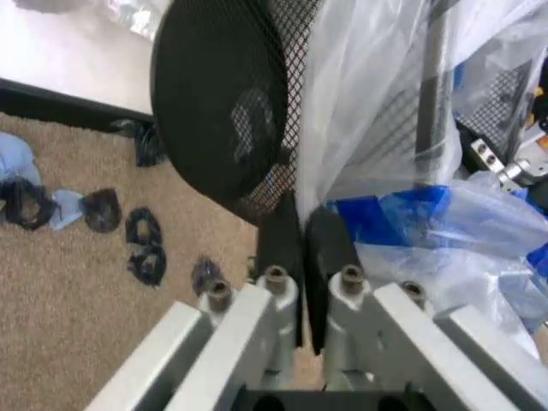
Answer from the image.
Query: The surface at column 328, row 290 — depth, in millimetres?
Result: 92
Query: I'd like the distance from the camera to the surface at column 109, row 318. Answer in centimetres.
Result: 41.2
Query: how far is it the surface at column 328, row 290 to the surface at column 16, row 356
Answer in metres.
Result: 0.433
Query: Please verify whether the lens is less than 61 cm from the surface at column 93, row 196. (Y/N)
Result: Y
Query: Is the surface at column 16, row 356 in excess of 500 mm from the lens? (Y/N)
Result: N
